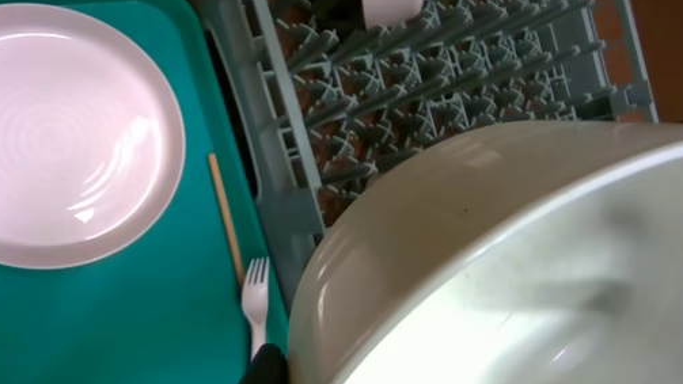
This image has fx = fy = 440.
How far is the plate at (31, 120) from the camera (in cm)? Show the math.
Actual size ≈ 18.4 cm
Edges: (31, 4), (31, 267)
Size in the image = 267 - 4 = 263 px
Depth = focal length · actual size / size in the image = 440 · 18.4 / 263 = 30.8 cm
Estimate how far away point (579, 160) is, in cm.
6.3
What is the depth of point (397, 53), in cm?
45.8
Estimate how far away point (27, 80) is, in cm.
31.5
